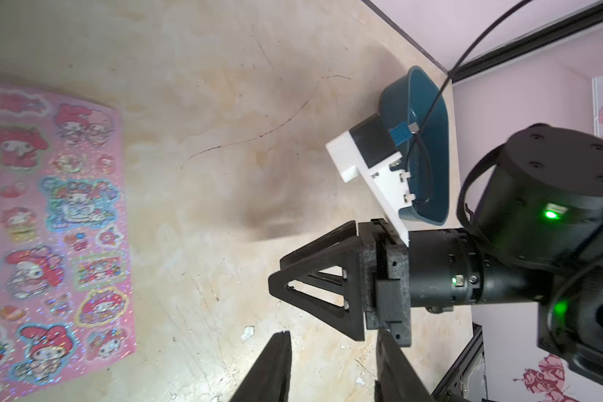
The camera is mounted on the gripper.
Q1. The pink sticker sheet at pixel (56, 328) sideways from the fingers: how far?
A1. left by 0.170 meters

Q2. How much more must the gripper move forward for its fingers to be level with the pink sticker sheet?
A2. 0.041 meters

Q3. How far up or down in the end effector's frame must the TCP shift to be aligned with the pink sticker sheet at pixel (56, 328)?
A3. down by 0.043 meters

